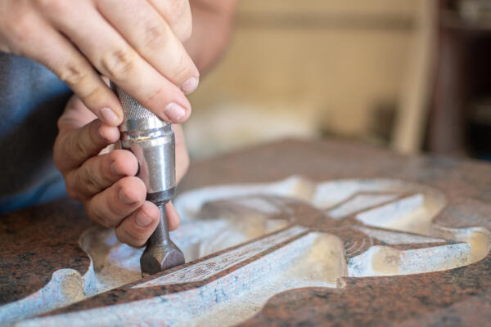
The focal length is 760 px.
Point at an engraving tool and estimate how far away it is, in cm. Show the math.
Pixel: (153, 176)
Endpoints: (122, 89), (166, 267)
Size in pixels = √((166 - 122)² + (267 - 89)²) = 183 px
Actual size ≈ 11.0 cm
Depth = focal length × actual size / size in pixels = 760 × 11.0 / 183 = 45.7 cm
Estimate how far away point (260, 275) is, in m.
0.47
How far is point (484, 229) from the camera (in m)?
0.52
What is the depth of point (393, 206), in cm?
58.6
